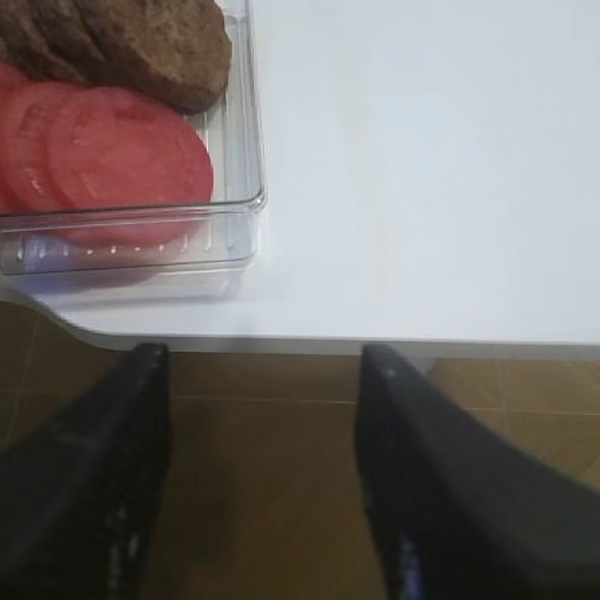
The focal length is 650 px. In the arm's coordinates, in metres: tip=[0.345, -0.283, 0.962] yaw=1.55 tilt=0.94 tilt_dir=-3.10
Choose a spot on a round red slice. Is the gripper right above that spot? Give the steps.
Round red slice: at (30, 109)
Going straight down, the gripper lands at: (294, 529)
Error right in the image ≈ -0.110 m
Error up in the image ≈ 0.167 m
Image right, in the arm's axes = (cos(yaw), sin(yaw)) = (cos(1.55), sin(1.55)) = (0.021, 1.000)
Image up, in the arm's axes = (-sin(yaw), cos(yaw)) = (-1.000, 0.021)
Move = error right × image right + error up × image up = -0.110 × (0.021, 1.000) + 0.167 × (-1.000, 0.021) = (-0.169, -0.106) m
Target = tip + move = (0.345, -0.283) + (-0.169, -0.106) = (0.176, -0.389) m
Distance to move = √((-0.169)² + (-0.106)²) = 0.199 m
Lined up (within 0.02 m)? 0.199 ≥ 0.02, so no
